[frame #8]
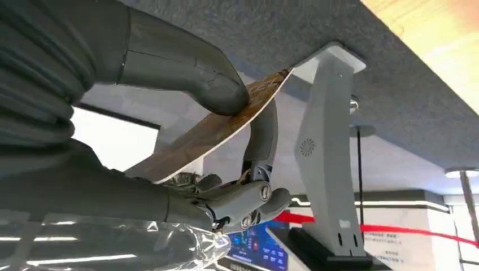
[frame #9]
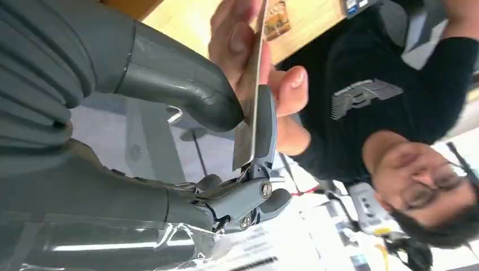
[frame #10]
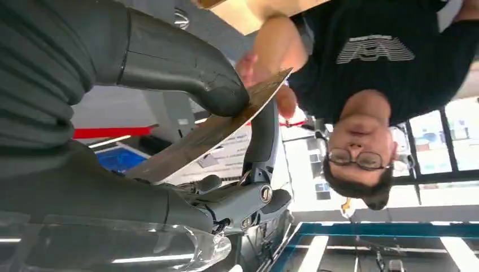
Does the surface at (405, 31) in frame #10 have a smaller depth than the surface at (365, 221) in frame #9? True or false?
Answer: true
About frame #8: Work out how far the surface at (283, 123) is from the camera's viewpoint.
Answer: about 2.32 m
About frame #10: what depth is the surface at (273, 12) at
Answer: about 0.57 m
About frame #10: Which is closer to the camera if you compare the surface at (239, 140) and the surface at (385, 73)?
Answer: the surface at (385, 73)
